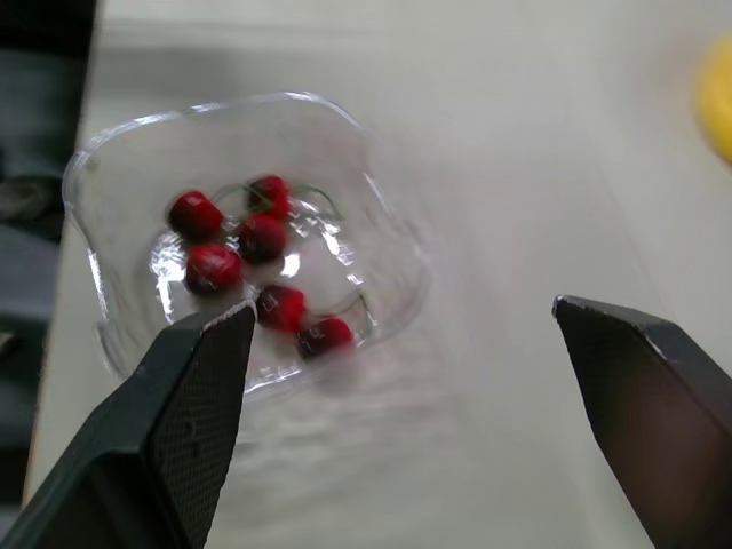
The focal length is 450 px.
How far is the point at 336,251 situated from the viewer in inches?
11.53

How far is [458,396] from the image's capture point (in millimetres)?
259

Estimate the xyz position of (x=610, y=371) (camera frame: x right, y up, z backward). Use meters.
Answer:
(0.044, -0.018, -0.080)

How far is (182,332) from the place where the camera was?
7.4cm

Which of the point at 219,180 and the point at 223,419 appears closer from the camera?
the point at 223,419

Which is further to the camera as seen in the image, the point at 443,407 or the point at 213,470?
the point at 443,407

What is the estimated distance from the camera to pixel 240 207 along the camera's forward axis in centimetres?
29.9

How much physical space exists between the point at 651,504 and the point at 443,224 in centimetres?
25.2

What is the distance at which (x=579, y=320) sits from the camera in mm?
93

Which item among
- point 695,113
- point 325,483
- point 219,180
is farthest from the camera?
point 695,113

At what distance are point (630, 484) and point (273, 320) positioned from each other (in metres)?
0.201

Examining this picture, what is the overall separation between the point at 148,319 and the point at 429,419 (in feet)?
0.570

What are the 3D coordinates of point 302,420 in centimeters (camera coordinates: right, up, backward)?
(-3.5, -8.1, -24.5)

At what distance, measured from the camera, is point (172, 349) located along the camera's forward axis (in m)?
0.070

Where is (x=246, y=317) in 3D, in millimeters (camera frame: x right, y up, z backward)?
(-26, -10, -98)

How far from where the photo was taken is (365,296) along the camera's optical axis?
280mm

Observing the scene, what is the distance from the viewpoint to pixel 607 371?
0.081 meters

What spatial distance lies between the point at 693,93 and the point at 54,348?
0.551 m

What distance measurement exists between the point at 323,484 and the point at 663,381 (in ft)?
0.669

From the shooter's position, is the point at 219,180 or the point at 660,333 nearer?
the point at 660,333

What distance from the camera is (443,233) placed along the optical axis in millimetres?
307

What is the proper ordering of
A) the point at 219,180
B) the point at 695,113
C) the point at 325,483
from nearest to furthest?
the point at 325,483, the point at 219,180, the point at 695,113

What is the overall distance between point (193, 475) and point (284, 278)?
0.219 metres
